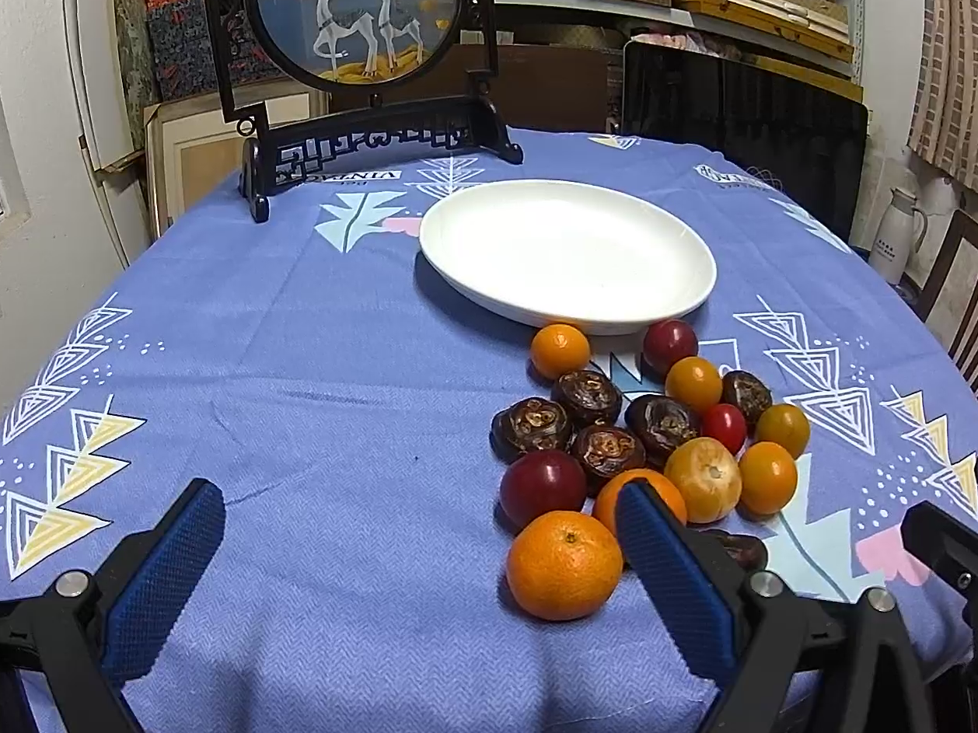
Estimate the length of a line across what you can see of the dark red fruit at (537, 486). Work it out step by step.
Real span ≈ 4.0 cm
Edge pixels: (499, 499), (584, 472)
Apparent span = √((584 - 499)² + (499 - 472)²) = 89 px
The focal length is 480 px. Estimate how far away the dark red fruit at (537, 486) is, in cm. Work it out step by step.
Depth = focal length · real span / apparent span = 480 · 4.0 / 89 = 21.6 cm
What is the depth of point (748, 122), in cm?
108.1
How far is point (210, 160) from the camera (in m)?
1.332
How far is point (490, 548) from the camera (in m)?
0.206
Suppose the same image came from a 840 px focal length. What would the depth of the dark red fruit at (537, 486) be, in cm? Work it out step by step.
Depth = focal length · real span / apparent span = 840 · 4.0 / 89 = 37.8 cm
